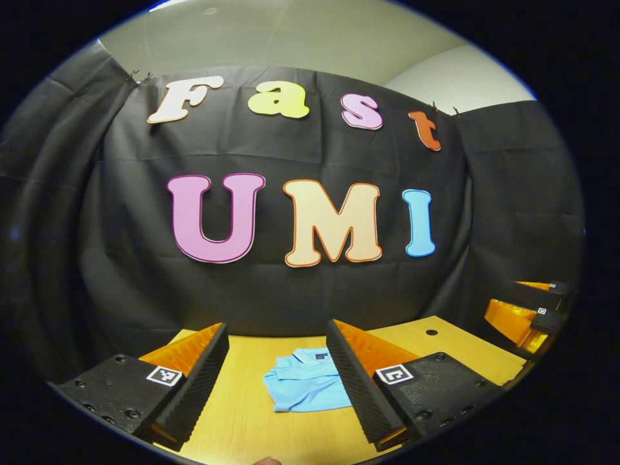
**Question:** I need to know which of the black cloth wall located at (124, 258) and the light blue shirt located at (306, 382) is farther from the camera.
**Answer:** black cloth wall

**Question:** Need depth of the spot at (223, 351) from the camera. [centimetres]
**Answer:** 10.7

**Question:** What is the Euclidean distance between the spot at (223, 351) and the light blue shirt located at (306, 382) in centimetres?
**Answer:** 44.1

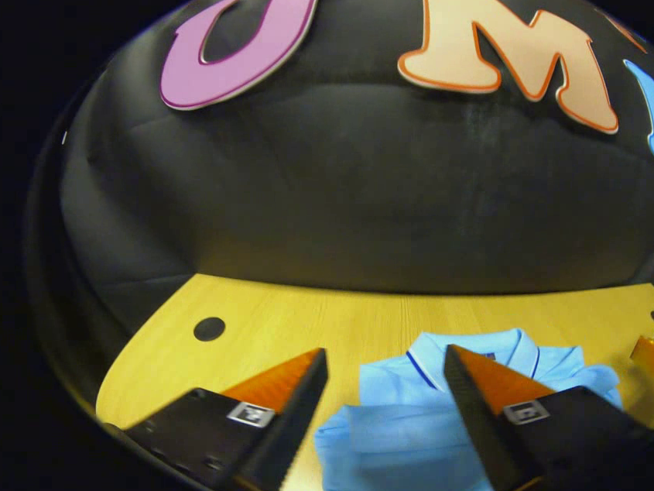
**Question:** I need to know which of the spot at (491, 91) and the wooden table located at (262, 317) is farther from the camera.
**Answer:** wooden table located at (262, 317)

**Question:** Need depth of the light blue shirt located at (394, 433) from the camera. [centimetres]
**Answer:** 15.2

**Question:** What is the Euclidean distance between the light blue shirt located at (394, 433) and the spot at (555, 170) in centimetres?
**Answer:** 37.0

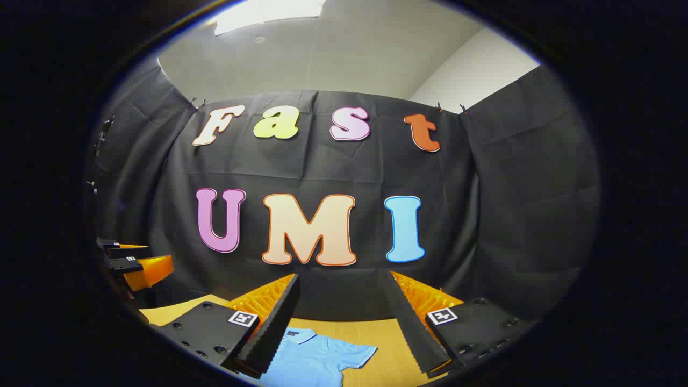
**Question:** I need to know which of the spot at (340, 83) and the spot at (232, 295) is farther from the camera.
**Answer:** spot at (340, 83)

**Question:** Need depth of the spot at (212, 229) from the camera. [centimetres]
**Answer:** 54.0

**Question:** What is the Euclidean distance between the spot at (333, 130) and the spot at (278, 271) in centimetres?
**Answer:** 74.7

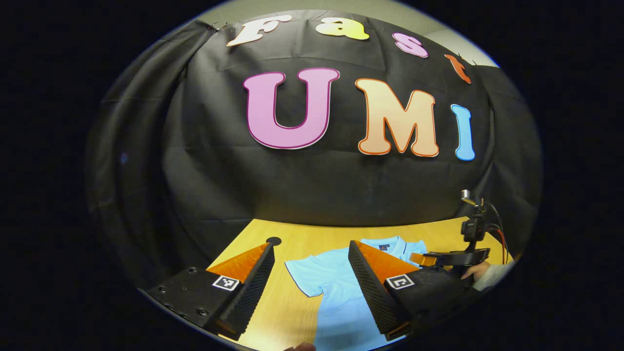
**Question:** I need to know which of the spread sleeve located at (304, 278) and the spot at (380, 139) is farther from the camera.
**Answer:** spot at (380, 139)

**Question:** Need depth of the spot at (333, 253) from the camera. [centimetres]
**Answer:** 41.2

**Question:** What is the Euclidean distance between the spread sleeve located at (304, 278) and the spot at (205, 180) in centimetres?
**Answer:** 51.4

